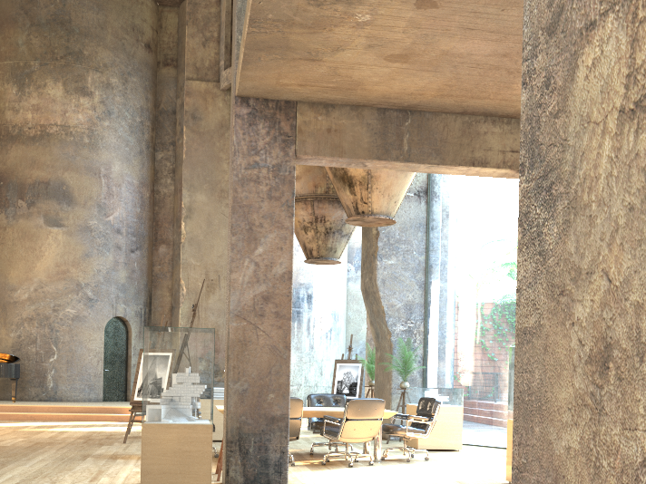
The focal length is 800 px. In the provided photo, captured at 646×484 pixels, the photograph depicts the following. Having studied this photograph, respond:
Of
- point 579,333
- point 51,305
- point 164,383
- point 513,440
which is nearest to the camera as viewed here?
point 579,333

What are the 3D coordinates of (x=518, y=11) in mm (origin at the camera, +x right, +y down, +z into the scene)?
(1423, -1651, 6178)

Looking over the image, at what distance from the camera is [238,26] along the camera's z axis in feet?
26.9

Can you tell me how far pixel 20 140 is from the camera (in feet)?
69.0

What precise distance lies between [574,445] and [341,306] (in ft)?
71.9

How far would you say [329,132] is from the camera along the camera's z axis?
8182mm

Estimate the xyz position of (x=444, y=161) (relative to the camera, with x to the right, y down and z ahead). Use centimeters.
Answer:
(123, -79, 833)

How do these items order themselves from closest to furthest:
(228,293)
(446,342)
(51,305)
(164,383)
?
(228,293) < (51,305) < (446,342) < (164,383)

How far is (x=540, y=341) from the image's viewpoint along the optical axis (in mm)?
1174

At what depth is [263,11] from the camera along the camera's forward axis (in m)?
6.28

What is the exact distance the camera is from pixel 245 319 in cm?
775

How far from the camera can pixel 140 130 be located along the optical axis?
2261cm

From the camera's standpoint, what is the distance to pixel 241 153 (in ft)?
26.3

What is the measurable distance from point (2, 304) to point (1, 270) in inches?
33.9

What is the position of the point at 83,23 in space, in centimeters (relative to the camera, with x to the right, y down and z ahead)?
(-617, -553, 2177)

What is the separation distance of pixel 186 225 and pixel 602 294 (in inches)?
554

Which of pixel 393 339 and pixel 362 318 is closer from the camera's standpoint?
pixel 393 339

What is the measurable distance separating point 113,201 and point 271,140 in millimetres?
14392

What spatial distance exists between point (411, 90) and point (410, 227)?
726 cm

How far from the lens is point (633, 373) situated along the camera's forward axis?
0.92 m

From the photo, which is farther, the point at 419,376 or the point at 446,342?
the point at 446,342

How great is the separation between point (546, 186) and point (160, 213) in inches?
886
